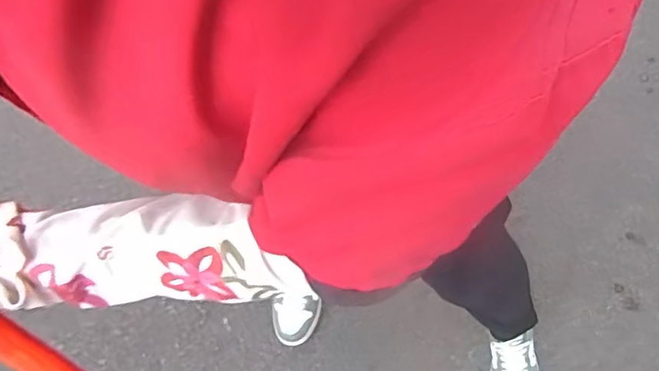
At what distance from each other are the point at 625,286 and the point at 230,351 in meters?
0.80

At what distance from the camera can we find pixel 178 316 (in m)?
1.23

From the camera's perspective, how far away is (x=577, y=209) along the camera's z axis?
120.5cm

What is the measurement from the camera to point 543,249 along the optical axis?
46.72 inches

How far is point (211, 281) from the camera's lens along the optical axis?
0.37 metres

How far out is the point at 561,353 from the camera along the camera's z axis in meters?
1.08

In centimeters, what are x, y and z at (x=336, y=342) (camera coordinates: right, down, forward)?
(1.6, 30.7, 115.6)

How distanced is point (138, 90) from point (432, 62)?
0.365 feet

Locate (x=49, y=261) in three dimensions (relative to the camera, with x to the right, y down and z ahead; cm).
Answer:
(-15.9, 4.6, 38.4)

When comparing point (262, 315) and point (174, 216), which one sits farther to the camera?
point (262, 315)

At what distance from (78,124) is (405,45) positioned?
0.15m

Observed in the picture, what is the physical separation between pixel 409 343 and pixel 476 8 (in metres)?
1.07

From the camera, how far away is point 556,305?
1.13 metres

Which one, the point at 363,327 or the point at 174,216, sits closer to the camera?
the point at 174,216

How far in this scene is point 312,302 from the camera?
3.847 ft

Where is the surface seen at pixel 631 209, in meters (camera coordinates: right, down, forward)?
(0.648, 0.047, 1.191)

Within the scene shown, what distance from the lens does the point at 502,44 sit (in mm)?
142

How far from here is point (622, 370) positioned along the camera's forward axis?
1.05 meters

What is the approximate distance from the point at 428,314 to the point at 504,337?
0.20m

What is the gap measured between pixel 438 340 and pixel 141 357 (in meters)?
0.57
